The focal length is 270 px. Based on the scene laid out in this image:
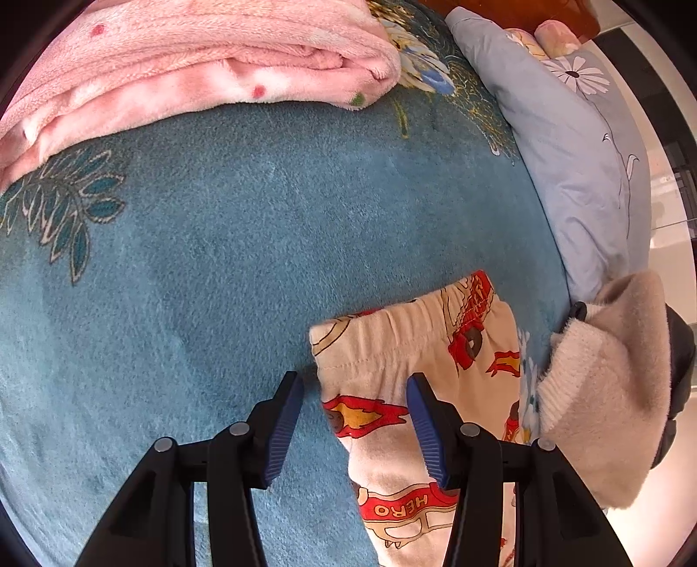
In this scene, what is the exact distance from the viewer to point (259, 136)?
13.9 centimetres

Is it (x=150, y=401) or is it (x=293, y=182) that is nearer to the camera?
(x=150, y=401)

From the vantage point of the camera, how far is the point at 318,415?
13.4 centimetres

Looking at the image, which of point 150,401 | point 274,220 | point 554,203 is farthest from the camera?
point 554,203

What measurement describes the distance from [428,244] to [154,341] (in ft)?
0.598

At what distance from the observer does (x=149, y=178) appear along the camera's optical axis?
10.7 cm

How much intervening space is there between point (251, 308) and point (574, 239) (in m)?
0.416

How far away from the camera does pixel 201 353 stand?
112 millimetres

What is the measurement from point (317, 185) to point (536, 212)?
12.70 inches

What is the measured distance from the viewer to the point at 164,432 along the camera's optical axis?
9.6 centimetres

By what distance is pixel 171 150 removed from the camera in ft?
0.371

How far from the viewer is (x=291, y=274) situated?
0.139m

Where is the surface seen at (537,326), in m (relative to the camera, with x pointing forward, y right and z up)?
(0.248, 0.210, -0.031)

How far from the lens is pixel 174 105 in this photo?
0.101m

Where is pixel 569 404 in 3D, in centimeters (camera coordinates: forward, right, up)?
(19.4, 22.8, -11.0)

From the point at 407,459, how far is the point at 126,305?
0.163 meters

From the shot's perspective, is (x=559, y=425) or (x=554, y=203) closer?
(x=559, y=425)
